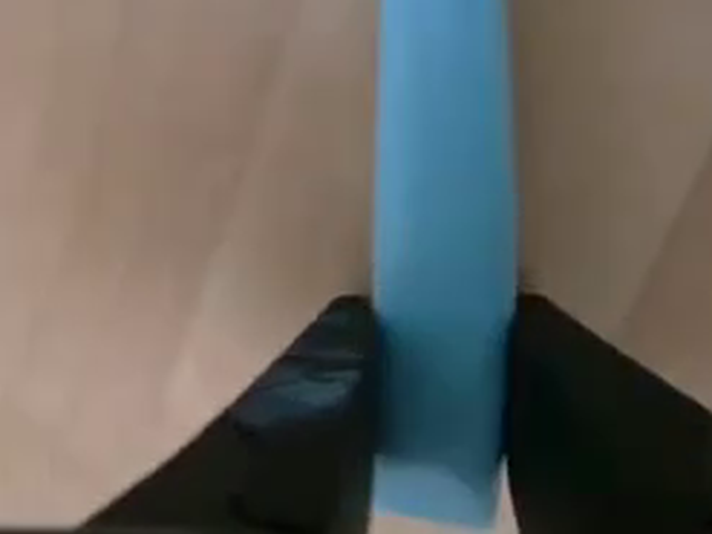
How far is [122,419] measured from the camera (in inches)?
3.91

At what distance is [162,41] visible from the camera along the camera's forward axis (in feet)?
0.268

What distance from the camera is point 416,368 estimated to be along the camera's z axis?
9.1 cm

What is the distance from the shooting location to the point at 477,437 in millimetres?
92

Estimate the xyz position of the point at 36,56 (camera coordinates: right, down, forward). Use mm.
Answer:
(-29, -19, 83)

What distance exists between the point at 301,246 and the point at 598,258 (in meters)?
0.028

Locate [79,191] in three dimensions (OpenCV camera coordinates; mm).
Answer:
(-26, -7, 89)

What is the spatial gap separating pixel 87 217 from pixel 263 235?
17mm

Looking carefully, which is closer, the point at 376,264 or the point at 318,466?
the point at 318,466

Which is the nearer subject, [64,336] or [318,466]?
[318,466]

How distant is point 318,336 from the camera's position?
0.092 metres

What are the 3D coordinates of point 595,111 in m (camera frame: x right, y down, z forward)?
(0.021, -0.014, 0.081)

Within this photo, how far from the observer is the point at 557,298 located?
0.089 m

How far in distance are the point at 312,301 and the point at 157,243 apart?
0.63 inches

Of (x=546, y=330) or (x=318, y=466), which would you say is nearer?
(x=318, y=466)

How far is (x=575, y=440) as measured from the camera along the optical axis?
0.265 ft

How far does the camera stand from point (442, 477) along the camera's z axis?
0.093 meters

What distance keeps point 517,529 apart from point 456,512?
0.011 meters

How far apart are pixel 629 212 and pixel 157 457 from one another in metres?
0.055

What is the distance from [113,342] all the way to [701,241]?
0.057 m

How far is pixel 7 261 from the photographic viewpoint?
0.092 meters
